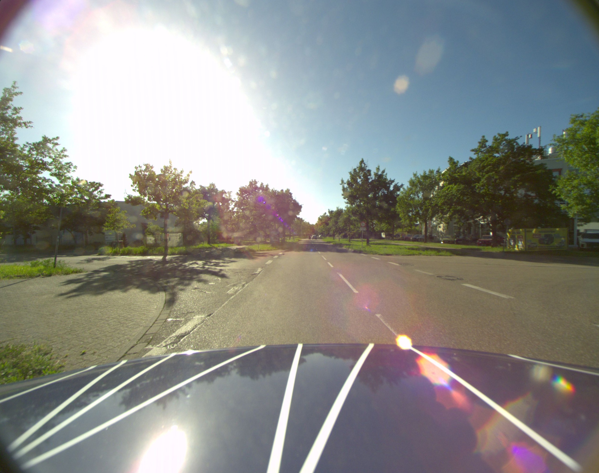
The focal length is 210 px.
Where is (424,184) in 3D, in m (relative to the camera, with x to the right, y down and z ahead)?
(18.86, -8.29, 32.03)

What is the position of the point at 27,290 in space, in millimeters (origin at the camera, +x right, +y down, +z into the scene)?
(-8747, 1642, 6740)

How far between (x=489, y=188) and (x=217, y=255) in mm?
27872

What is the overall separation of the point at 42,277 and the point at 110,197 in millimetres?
29662

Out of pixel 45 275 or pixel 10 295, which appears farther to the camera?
pixel 45 275

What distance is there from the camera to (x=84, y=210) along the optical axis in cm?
2653

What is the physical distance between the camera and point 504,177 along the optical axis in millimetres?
18145

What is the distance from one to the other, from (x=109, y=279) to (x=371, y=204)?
80.6 feet

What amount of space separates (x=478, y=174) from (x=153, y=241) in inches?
1332

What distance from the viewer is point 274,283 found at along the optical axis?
7.49 meters

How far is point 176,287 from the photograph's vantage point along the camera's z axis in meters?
7.25

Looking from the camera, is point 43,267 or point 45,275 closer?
point 45,275

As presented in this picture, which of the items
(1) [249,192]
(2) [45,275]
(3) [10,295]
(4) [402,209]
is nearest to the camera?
(3) [10,295]

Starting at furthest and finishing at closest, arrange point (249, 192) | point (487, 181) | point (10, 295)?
point (249, 192), point (487, 181), point (10, 295)

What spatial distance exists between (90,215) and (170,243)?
1551cm

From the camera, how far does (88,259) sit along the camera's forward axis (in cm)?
1641

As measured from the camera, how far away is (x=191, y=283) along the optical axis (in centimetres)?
761

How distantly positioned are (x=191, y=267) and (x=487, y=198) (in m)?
29.4

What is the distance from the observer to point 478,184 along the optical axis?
1883 centimetres

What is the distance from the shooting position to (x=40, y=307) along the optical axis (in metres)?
5.10

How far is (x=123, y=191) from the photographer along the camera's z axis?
675 inches

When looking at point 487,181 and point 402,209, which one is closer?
point 487,181

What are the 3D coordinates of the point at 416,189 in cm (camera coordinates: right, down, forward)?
(1768, -761, 3220)
